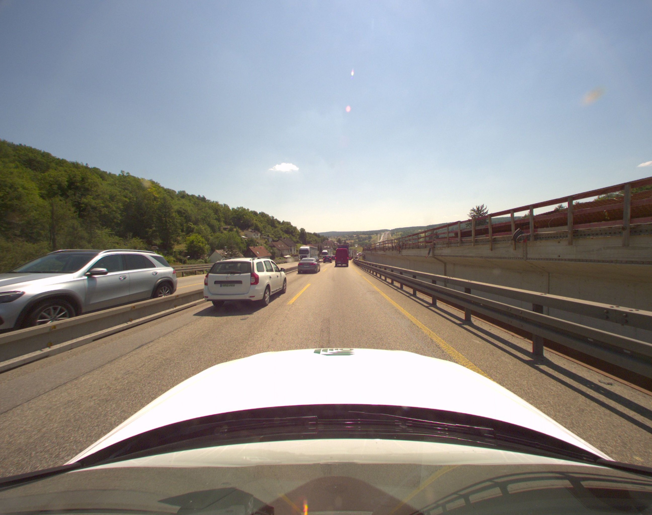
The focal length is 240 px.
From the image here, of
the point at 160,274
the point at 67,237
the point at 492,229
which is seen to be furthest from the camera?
the point at 67,237

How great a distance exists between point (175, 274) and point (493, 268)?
1683cm

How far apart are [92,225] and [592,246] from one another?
72.1 m

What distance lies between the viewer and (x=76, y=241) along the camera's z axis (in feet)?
146

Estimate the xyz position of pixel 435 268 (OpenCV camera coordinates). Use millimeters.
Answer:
(10025, 1181, 23258)

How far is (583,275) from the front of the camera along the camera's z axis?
962 cm

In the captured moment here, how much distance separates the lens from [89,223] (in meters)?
50.1

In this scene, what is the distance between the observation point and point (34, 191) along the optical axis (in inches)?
2019

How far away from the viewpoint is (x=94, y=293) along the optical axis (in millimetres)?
5582

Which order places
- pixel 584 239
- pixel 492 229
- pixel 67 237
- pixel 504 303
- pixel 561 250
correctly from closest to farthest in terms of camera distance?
1. pixel 504 303
2. pixel 584 239
3. pixel 561 250
4. pixel 492 229
5. pixel 67 237

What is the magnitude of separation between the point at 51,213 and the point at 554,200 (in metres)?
74.0

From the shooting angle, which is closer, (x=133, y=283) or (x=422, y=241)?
(x=133, y=283)

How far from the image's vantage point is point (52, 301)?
4954mm

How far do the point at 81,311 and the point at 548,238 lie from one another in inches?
595

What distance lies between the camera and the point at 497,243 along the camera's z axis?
12936 millimetres

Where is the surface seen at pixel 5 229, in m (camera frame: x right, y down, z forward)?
(-58.52, -4.69, 43.93)

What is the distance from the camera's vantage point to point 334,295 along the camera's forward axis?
9.56 meters

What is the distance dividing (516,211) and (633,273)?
4.64m

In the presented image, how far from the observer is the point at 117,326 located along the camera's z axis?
16.9 feet

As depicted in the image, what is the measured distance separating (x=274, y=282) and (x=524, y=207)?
11309 mm

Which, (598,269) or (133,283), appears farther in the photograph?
(598,269)

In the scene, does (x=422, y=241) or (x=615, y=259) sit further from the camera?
(x=422, y=241)

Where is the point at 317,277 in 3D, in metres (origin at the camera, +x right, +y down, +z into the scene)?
(-1.01, 1.58, 18.26)
